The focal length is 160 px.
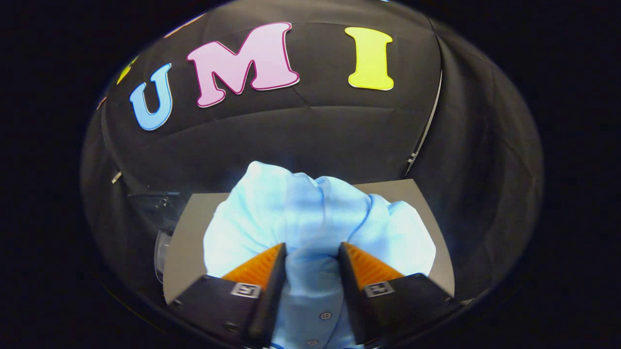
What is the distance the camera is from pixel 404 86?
397 mm

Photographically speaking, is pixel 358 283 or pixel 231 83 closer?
pixel 358 283

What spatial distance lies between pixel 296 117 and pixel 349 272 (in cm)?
50.1

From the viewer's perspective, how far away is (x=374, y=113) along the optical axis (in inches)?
19.07

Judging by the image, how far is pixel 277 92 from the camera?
425mm

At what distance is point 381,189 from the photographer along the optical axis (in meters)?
0.225

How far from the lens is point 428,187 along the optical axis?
58.2 cm

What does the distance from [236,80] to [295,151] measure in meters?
0.363

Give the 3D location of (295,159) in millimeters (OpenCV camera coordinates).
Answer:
(-58, -66, 606)

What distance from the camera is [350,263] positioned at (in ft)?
0.324

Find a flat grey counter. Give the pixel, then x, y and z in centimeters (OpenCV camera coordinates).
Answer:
(186, 242), at (-19.2, 11.6, 16.6)

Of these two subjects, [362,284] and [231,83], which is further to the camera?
[231,83]

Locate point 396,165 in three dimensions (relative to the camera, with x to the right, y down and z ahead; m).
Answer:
(0.394, -0.052, 0.657)

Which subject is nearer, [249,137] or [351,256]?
[351,256]

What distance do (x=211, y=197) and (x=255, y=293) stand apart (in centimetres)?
22.7

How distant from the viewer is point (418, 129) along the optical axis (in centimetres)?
52.2

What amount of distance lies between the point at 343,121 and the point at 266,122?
10.15 inches

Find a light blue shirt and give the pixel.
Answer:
(310, 218)

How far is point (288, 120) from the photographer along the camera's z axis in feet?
1.628
